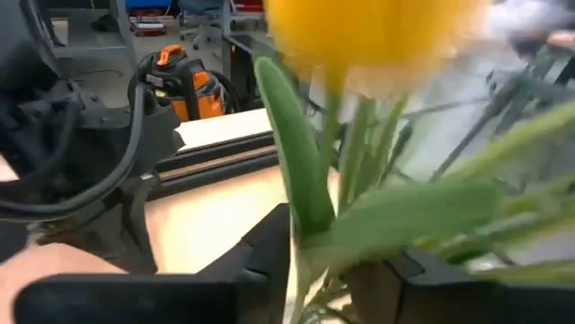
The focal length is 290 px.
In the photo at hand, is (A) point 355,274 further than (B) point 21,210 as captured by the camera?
No

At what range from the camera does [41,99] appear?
173 mm

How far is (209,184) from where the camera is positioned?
16.80 inches

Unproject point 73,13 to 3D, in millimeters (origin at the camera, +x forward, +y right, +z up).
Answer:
(2507, -1886, 1307)

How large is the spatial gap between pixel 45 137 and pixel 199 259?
208mm

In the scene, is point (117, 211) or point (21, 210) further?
point (117, 211)

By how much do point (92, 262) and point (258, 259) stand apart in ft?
1.106

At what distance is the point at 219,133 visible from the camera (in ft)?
1.687

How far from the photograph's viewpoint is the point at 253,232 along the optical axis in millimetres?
77

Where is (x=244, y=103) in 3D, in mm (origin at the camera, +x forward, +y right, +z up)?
(2094, -316, 429)

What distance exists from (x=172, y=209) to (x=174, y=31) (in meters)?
3.661

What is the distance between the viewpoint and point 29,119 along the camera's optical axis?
6.63 inches

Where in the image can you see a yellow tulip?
(377, 32)

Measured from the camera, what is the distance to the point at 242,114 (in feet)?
1.932

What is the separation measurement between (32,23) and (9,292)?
27.4 cm

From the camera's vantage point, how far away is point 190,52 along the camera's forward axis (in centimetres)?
296.9

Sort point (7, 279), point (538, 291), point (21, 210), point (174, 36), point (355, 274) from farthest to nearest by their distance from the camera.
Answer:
1. point (174, 36)
2. point (7, 279)
3. point (21, 210)
4. point (355, 274)
5. point (538, 291)

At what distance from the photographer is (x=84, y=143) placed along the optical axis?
0.584ft
